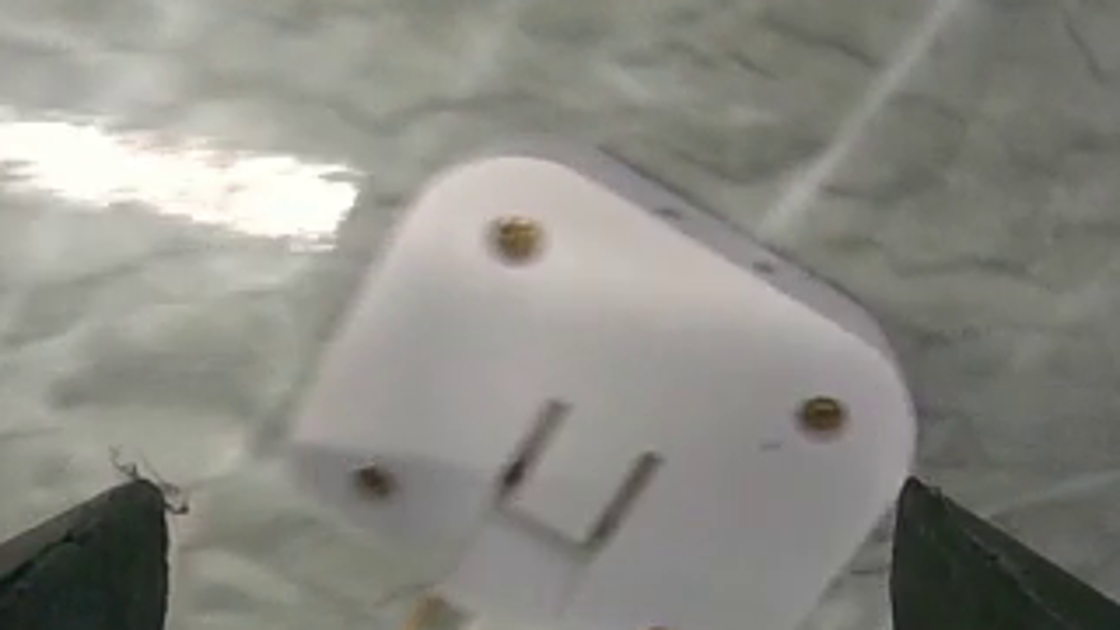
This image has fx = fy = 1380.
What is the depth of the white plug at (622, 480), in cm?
16.3
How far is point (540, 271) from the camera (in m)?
0.153
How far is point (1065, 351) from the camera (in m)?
0.166
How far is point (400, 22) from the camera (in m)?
0.162
